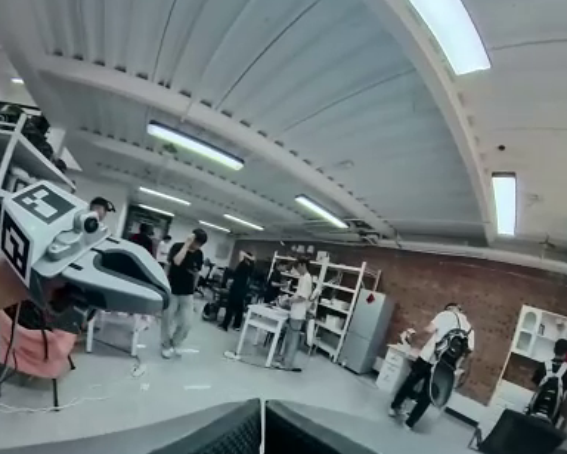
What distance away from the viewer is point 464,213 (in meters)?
3.713

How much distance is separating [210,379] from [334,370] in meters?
2.975

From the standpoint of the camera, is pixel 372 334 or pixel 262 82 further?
pixel 372 334

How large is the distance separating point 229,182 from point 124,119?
2.935m

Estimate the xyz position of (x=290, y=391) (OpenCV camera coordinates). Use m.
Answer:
(0.147, 2.503, 2.829)

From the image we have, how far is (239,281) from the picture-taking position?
4913mm

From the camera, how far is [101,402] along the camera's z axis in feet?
4.300

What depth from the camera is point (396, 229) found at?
5.857 meters

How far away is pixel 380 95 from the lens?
223.9cm

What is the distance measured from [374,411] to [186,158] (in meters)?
6.345

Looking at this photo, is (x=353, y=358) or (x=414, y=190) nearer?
(x=414, y=190)

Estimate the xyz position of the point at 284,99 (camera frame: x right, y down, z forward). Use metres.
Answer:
(0.026, -1.580, 2.734)

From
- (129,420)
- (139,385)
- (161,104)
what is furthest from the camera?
(161,104)

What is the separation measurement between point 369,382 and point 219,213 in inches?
260.62

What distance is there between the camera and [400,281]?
5236 mm

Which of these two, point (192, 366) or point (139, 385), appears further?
point (192, 366)

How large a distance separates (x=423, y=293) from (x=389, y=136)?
3.801 m

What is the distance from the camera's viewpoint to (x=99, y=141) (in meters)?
4.262

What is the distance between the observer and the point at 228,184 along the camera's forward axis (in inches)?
234.41

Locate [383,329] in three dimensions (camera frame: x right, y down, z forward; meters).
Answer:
(2.462, 2.331, 4.762)

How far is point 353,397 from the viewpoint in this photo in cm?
308.2

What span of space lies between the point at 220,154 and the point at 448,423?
5.946m

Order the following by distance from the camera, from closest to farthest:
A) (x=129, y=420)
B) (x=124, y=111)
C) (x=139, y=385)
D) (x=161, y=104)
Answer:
(x=129, y=420) < (x=139, y=385) < (x=161, y=104) < (x=124, y=111)
